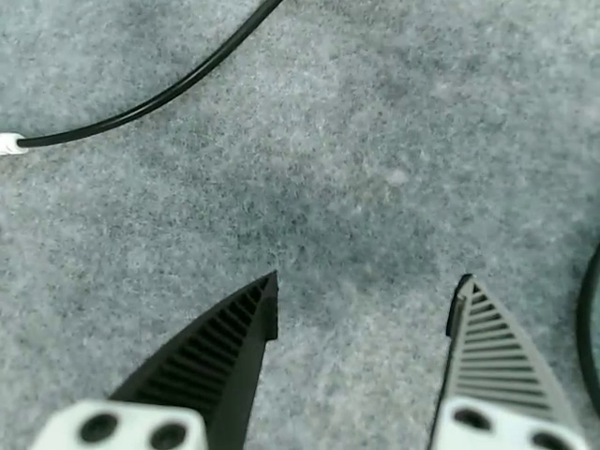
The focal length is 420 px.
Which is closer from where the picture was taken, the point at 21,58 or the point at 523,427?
the point at 523,427

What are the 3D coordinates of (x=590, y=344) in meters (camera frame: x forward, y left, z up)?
(0.128, -0.088, -0.036)

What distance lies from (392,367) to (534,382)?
0.060 metres

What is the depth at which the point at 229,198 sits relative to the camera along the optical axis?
156mm

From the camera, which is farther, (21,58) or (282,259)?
(21,58)

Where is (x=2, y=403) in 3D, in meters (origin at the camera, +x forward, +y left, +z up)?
(0.158, 0.112, -0.067)

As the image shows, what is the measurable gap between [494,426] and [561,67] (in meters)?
0.129

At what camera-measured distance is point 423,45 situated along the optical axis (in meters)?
0.153

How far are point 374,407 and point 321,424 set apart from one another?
0.061 feet

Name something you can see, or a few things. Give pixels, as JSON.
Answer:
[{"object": "black cable", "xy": [142, 105]}]

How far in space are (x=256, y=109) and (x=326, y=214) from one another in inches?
1.88

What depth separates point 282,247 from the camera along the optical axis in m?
0.151

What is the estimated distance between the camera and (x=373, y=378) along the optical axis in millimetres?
139

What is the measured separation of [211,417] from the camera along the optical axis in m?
0.080

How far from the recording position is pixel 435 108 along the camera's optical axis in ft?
0.489

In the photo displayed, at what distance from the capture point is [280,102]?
15.7cm

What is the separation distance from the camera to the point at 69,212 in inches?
6.46

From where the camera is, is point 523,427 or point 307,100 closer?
point 523,427
